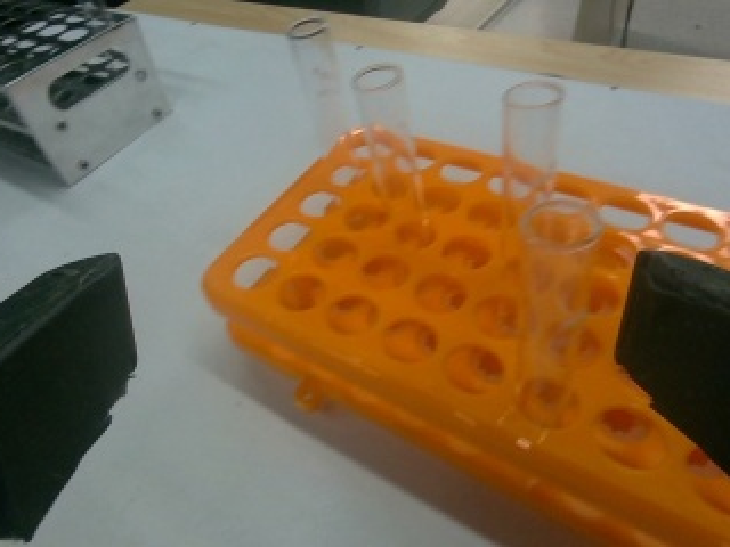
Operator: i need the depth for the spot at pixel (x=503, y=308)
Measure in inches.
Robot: 6.7 in from the camera.
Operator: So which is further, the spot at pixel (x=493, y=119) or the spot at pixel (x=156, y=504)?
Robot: The farther one is the spot at pixel (x=493, y=119).
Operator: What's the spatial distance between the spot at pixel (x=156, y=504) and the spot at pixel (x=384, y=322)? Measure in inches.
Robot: It comes to 4.4 in.
